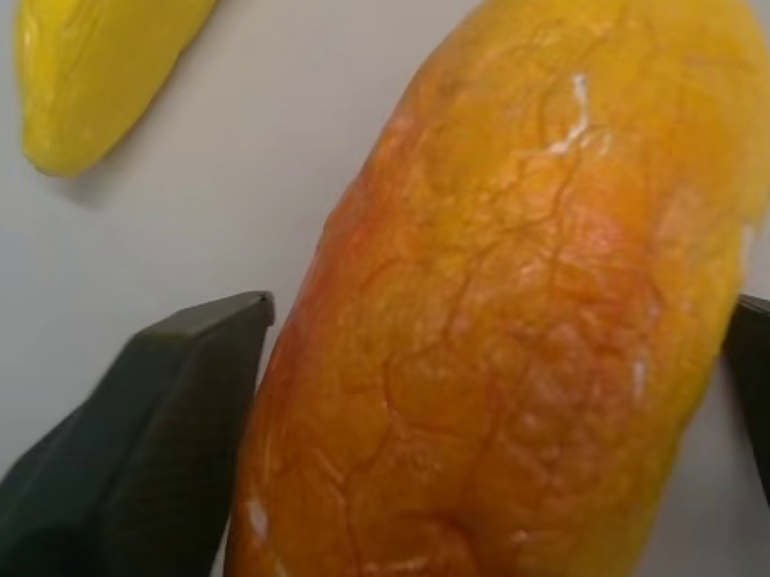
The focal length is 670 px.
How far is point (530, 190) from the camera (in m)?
0.062
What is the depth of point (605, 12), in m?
0.068
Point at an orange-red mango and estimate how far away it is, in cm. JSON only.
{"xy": [523, 346], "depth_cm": 5.9}
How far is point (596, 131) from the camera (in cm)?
6.3
